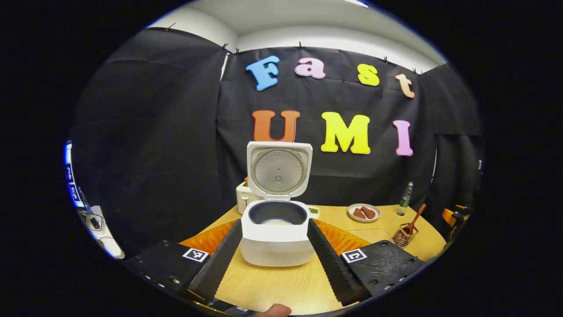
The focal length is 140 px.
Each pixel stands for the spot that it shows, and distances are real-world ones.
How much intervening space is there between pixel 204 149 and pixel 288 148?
0.62 meters

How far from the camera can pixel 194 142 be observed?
2.418 feet

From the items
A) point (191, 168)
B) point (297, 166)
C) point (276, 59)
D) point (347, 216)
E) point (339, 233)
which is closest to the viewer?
point (339, 233)

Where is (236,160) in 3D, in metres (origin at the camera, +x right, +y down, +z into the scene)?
(-0.306, 0.004, 0.915)

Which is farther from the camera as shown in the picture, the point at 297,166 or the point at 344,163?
the point at 344,163

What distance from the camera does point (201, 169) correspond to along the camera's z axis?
0.80 meters

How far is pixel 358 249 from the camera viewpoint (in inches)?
2.60

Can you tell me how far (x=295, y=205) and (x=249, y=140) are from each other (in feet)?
1.96

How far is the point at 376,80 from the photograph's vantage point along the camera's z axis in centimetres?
72.1

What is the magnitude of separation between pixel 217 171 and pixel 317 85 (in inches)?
38.77

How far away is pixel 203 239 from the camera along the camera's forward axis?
0.09 metres

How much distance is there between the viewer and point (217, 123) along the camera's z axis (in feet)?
2.92

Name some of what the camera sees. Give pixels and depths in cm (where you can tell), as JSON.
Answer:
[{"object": "rice cooker", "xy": [273, 237], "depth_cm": 26.2}, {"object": "wooden table", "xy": [281, 281]}]

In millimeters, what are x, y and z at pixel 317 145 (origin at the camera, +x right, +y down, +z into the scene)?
(230, -109, 877)

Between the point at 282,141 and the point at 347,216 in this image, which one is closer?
the point at 347,216

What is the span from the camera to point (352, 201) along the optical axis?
849 mm

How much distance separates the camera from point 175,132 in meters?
0.62

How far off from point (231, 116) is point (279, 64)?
0.58 metres
